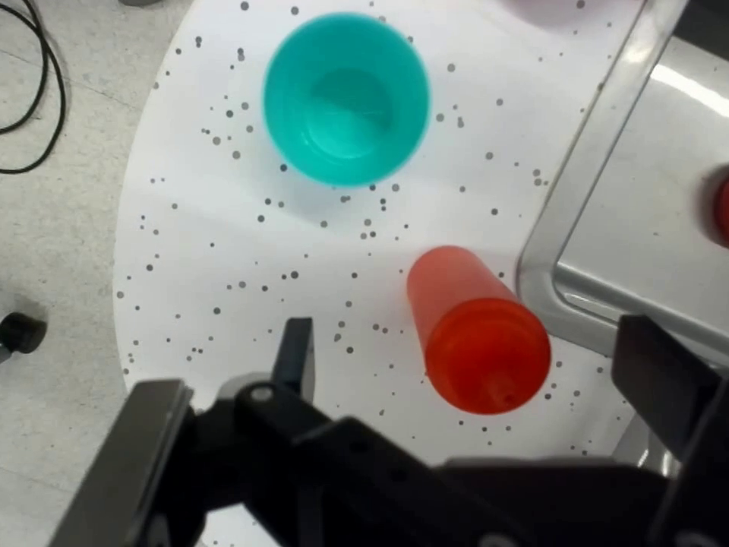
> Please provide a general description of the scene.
The photo looks down on a white surface with grey speckles and a curved edge, on which a teal cup and a red cup are placed. A metal basin lies to the right, and a pale floor with a black cable is visible to the left. Dark gripper parts occupy the lower portion of the view.
> How far does the camera sit from the spot at pixel <118, 417> (cm)? Leave out the unit.
10.4
> Could you estimate how far the sink at <654, 228> is from the camera (cm)? Leave out the unit.
29.6
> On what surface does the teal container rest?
On the white speckled surface
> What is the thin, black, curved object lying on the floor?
A cable
> depth from camera for the spot at <481, 335>
Answer in cm. Leave out the unit.
14.1
